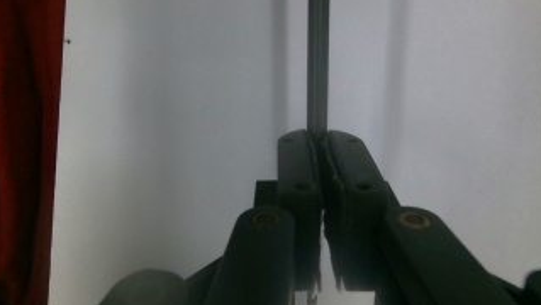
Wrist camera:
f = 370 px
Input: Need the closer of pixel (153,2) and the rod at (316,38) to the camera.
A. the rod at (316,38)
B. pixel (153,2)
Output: A
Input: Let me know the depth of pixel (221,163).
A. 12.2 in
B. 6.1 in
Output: B
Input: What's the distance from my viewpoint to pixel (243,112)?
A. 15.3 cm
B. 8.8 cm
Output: A
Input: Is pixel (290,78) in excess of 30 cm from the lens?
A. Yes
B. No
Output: B
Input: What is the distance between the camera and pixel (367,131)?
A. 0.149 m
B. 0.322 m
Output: A
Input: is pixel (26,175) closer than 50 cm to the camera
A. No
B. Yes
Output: B
